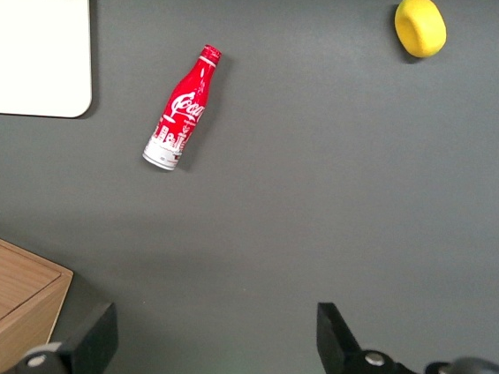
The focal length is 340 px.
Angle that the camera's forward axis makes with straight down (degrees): 10 deg
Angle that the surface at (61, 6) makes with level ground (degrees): 2 deg
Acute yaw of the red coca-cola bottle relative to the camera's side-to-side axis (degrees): 61 deg
